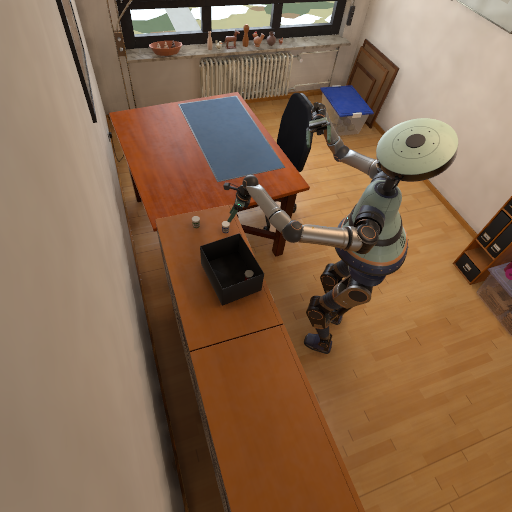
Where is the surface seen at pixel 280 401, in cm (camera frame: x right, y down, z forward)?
(9.0, 53.3, 133.8)

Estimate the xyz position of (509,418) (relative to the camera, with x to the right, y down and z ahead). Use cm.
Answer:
(160.5, 102.9, 231.5)

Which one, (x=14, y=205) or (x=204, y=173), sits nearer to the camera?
(x=14, y=205)

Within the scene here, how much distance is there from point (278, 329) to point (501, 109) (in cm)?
257.3

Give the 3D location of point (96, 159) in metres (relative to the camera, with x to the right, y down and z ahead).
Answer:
(-0.684, -0.414, 1.567)

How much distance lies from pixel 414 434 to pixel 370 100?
3.352 meters

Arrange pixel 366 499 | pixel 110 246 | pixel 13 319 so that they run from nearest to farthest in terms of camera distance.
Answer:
pixel 13 319
pixel 110 246
pixel 366 499

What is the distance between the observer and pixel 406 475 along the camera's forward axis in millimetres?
2075

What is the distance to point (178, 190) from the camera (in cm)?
218.9

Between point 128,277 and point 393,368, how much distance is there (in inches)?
70.97

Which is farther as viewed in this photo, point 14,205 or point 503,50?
point 503,50

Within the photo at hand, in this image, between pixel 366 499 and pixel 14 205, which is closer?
pixel 14 205

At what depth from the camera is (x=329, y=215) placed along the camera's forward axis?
10.700 feet

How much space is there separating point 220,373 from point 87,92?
4.711 ft

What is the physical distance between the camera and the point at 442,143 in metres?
1.316

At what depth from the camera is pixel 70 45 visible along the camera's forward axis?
156.6cm

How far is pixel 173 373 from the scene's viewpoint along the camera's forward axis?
231.0 centimetres

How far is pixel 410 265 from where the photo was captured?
9.825 feet

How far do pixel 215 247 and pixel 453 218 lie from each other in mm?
2672

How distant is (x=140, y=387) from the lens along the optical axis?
3.953 feet

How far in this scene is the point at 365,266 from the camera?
1656mm

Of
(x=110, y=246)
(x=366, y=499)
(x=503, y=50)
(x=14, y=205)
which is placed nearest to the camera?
(x=14, y=205)

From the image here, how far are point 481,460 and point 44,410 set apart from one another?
2.586 m
